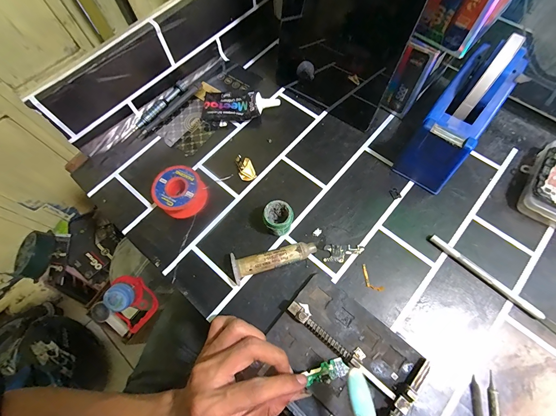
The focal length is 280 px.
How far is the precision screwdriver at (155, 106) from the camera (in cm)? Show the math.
Edges: (133, 129), (181, 85)
Physical size parallel to the image plane ≈ 8.7 cm
Size in the image = √((181 - 133)² + (129 - 85)²) = 65 px
Distance from the camera = focal length × physical size / size in the image = 280 × 8.7 / 65 = 37.5 cm
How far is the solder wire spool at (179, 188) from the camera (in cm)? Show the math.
Edges: (150, 192), (208, 192)
Physical size parallel to the image plane ≈ 6.6 cm
Size in the image = 208 - 150 = 58 px
Distance from the camera = focal length × physical size / size in the image = 280 × 6.6 / 58 = 31.9 cm
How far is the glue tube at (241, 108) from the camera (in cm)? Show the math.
Edges: (202, 107), (280, 104)
Physical size parallel to the image plane ≈ 10.2 cm
Size in the image = √((280 - 202)² + (107 - 104)²) = 78 px
Distance from the camera = focal length × physical size / size in the image = 280 × 10.2 / 78 = 36.6 cm
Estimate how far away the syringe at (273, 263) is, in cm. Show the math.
Edges: (230, 264), (317, 250)
Physical size parallel to the image plane ≈ 9.0 cm
Size in the image = √((317 - 230)² + (264 - 250)²) = 88 px
Distance from the camera = focal length × physical size / size in the image = 280 × 9.0 / 88 = 28.6 cm
